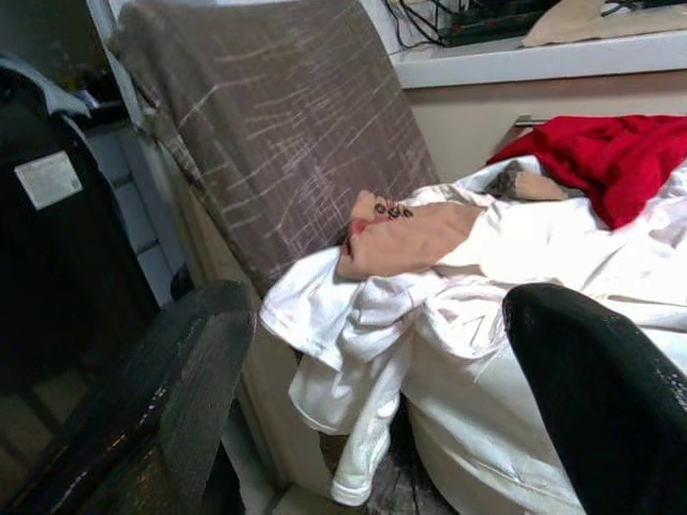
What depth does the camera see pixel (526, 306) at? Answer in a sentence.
From where the picture was taken, pixel (526, 306) is about 9.3 cm away.
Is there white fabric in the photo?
Yes, there is white fabric in the photo.
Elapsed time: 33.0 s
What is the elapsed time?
The elapsed time is 33.0 s.
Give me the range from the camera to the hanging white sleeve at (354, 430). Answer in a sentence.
The depth of the hanging white sleeve at (354, 430) is 34.8 cm.
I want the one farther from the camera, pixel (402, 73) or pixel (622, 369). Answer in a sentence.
In terms of distance to the camera, between pixel (402, 73) and pixel (622, 369) the larger belongs to pixel (402, 73).
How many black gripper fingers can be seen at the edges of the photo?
Two black gripper fingers can be seen.
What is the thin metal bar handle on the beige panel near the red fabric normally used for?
Pulling something open
